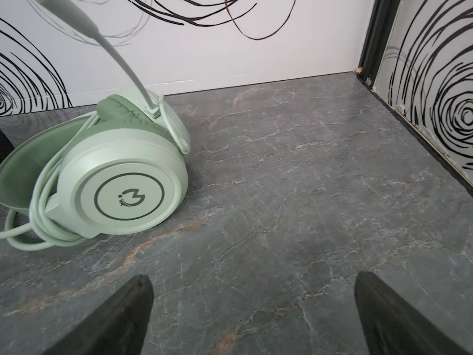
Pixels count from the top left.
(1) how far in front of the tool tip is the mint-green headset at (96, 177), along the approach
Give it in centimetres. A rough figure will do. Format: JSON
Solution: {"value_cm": 8}
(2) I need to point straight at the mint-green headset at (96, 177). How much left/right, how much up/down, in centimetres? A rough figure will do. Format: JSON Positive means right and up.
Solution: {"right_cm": -12, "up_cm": 0}
